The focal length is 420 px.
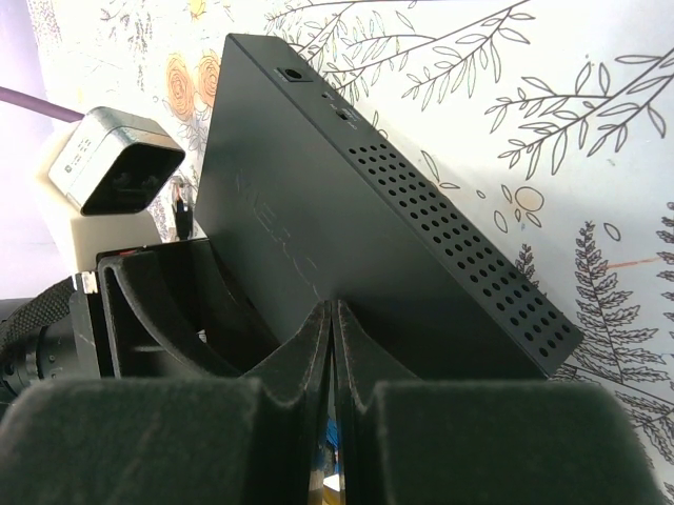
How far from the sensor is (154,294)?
0.553ft

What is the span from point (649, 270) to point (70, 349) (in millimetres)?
222

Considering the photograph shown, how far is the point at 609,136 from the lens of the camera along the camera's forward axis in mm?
97

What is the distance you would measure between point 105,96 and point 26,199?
35.2cm

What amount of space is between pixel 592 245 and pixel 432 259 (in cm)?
4.1

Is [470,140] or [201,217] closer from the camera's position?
[470,140]

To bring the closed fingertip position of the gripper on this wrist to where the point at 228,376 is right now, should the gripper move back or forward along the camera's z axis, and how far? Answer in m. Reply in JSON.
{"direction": "forward", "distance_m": 0.023}

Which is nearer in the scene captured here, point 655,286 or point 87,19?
point 655,286

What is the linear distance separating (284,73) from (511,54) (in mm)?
75

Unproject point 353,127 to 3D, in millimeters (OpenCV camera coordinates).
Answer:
(5, -43, 138)

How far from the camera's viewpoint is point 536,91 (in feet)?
0.345

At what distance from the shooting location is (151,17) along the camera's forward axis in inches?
9.67

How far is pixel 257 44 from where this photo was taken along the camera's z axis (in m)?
0.151

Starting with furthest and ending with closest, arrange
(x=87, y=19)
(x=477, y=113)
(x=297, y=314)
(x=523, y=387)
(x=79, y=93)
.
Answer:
(x=79, y=93) → (x=87, y=19) → (x=297, y=314) → (x=477, y=113) → (x=523, y=387)

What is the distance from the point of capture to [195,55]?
8.71 inches

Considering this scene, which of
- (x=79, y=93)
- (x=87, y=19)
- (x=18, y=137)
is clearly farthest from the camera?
(x=18, y=137)

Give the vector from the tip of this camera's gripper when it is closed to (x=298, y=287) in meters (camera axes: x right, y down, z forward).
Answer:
(-0.014, -0.007, 0.010)

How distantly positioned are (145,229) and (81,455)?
19.9cm

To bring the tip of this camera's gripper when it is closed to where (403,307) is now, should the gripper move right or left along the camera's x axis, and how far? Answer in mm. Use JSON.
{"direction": "right", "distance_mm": 21}

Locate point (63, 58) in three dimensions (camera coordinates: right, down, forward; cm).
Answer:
(-27.0, -19.7, 40.4)

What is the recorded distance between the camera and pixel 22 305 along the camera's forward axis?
21.3 centimetres

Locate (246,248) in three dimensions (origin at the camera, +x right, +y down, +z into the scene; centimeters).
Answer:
(-4.0, -0.4, 18.3)

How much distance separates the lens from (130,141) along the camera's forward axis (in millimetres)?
168

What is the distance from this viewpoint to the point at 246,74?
0.481 ft

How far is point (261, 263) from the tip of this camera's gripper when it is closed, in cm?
4.4

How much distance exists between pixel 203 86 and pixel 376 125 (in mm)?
125

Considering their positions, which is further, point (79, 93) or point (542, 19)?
point (79, 93)
